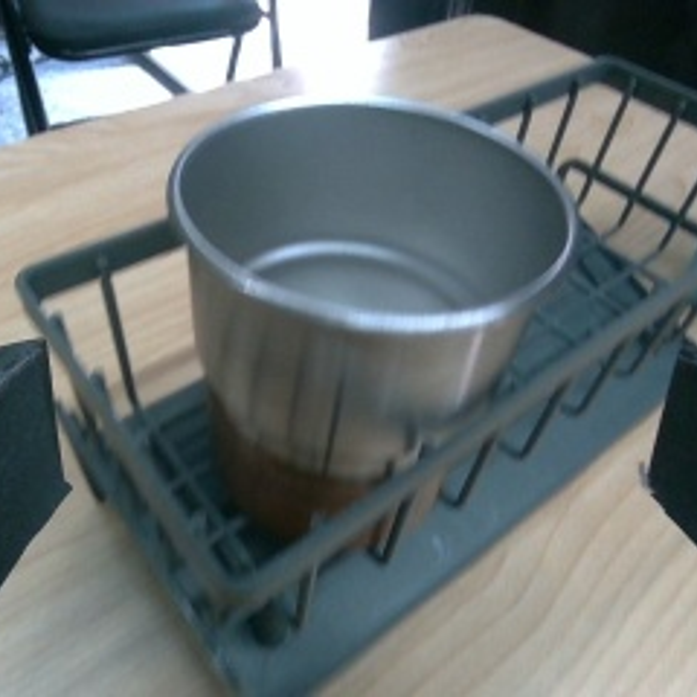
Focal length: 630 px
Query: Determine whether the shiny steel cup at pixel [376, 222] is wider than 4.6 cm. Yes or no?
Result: Yes.
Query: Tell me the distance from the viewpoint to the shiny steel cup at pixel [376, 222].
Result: 16.8 cm.
